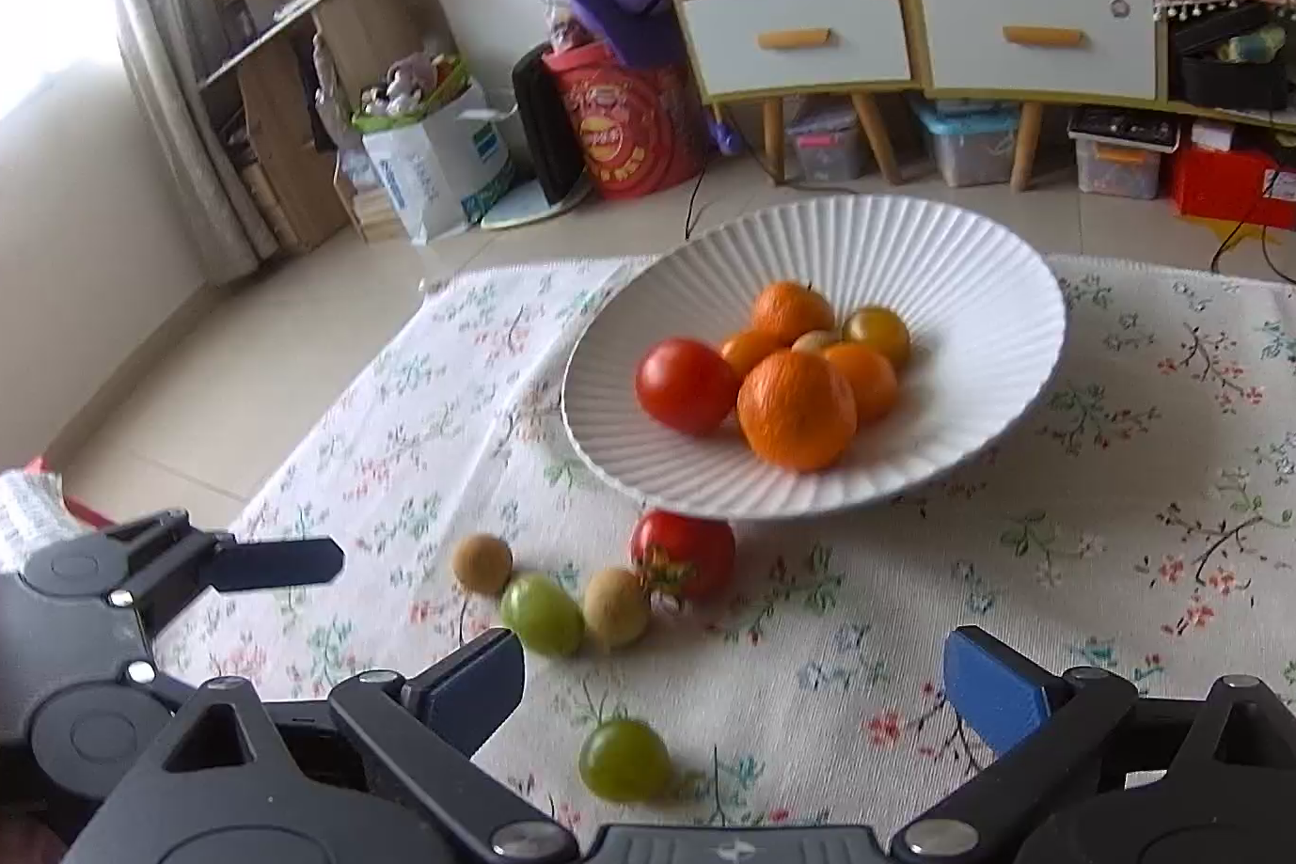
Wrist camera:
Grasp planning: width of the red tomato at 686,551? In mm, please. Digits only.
36

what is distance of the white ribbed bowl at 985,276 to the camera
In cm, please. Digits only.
28.4

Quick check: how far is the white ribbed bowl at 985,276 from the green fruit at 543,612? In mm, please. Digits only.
227

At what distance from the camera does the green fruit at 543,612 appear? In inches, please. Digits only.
9.3

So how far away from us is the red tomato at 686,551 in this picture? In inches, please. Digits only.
9.1

